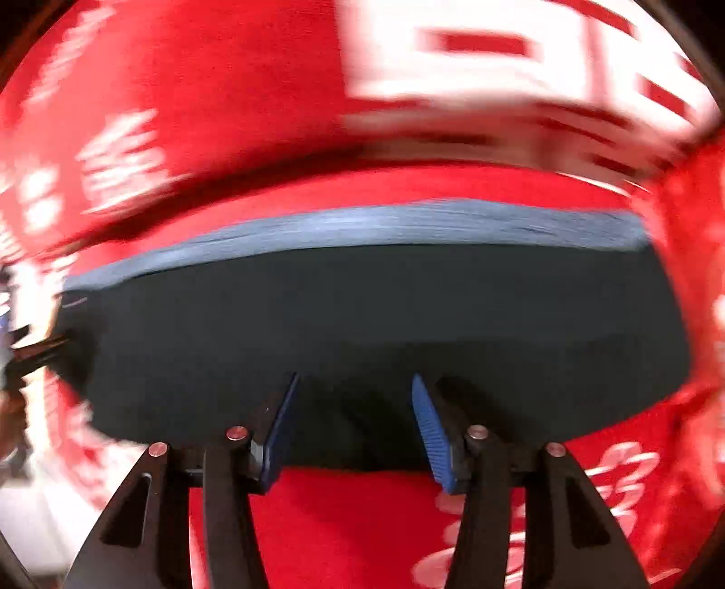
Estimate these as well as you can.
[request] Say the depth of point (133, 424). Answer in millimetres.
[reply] around 156 millimetres
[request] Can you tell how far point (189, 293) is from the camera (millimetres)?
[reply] around 188 millimetres
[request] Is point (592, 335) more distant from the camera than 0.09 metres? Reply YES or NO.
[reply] YES
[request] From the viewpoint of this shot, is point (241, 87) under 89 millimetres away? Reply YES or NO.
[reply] NO
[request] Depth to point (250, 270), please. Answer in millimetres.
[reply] around 184 millimetres
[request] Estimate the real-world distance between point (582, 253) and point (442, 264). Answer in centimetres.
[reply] around 10.5 centimetres
